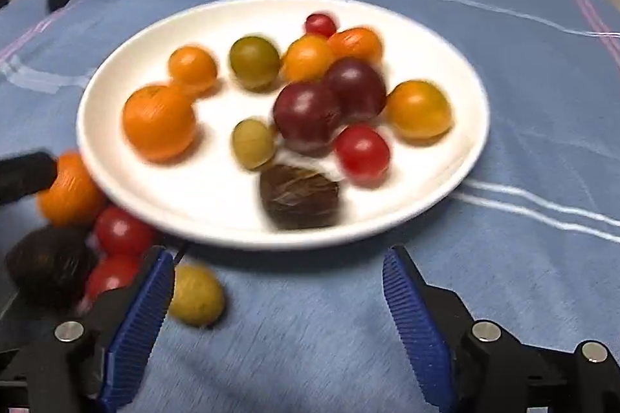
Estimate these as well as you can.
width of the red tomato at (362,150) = 1.0 inches
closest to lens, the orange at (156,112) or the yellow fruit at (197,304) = The yellow fruit
